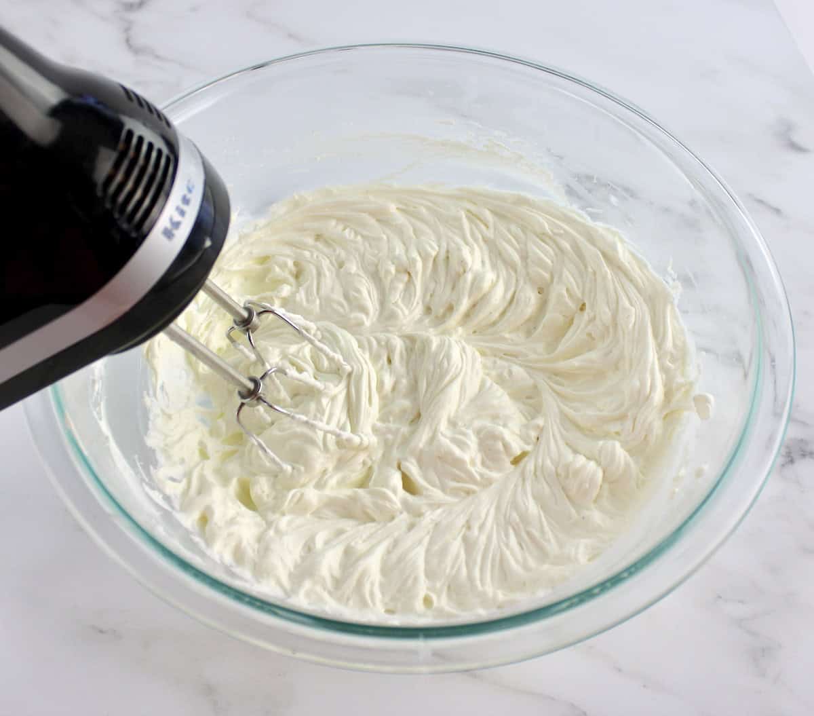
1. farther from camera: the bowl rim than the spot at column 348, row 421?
No
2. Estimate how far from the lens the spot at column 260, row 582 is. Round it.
Close to 17 inches.
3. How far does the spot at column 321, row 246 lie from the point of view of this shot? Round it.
Its depth is about 21 inches.
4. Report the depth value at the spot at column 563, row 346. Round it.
19 inches.
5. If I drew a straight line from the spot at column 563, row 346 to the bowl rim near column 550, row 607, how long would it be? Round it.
~5 inches
